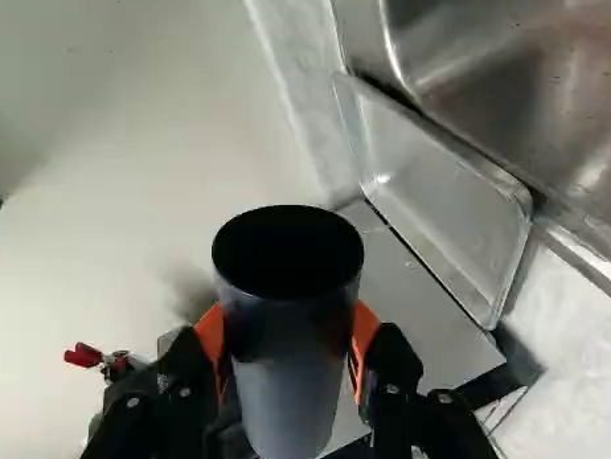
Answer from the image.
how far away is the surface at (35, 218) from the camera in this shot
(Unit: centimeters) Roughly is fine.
Approximately 46cm.

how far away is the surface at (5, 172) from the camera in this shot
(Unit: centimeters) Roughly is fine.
Approximately 41cm.

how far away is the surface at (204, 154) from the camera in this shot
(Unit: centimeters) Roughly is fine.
Approximately 50cm.

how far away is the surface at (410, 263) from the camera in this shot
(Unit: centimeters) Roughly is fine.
Approximately 48cm.

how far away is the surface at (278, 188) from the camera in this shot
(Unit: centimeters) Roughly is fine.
Approximately 60cm.

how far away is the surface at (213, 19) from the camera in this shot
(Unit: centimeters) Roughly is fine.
Approximately 41cm.

